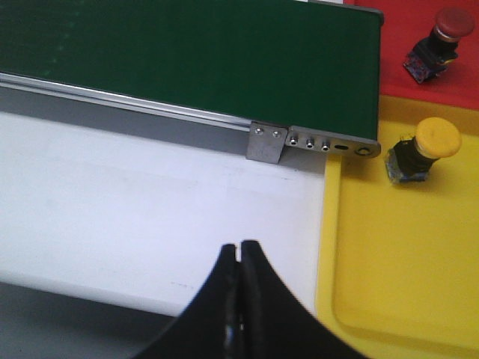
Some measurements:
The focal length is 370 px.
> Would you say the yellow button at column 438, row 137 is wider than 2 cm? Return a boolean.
true
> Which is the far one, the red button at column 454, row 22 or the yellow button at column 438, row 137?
the red button
